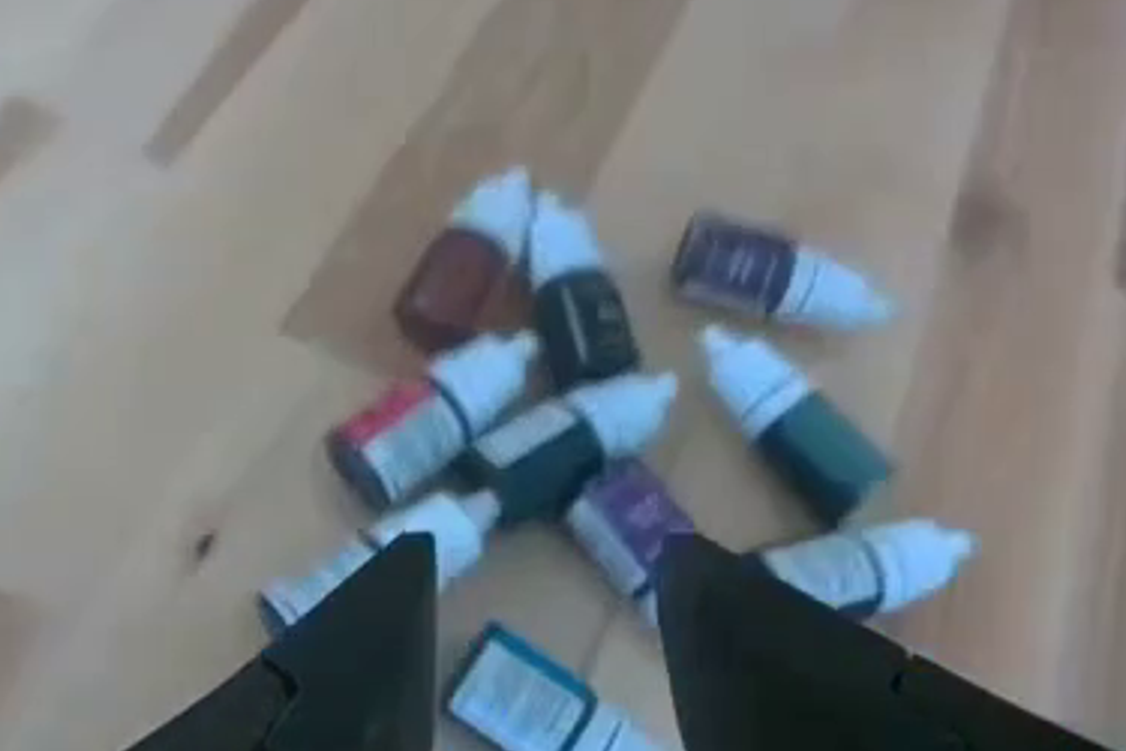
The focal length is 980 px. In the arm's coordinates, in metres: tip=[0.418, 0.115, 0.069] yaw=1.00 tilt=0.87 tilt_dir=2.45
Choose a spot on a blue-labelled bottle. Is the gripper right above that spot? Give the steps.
Blue-labelled bottle: pixel (566, 722)
Going straight down, the gripper lands at: (462, 693)
Error right in the picture ≈ 0.018 m
Error up in the picture ≈ -0.004 m
Picture right, in the arm's axes = (cos(yaw), sin(yaw)) = (cos(1.00), sin(1.00)) = (0.540, 0.841)
Picture up, in the arm's axes = (-sin(yaw), cos(yaw)) = (-0.841, 0.540)
Move = error right * picture right + error up * picture up = 0.018 * (0.540, 0.841) + (-0.004) * (-0.841, 0.540) = (0.013, 0.013) m
Target = tip + move = (0.418, 0.115) + (0.013, 0.013) = (0.431, 0.128) m
Distance to move = sqrt(0.013^2 + 0.013^2) = 0.018 m
Lined up (within 0.02 m)? 0.018 < 0.02, so yes
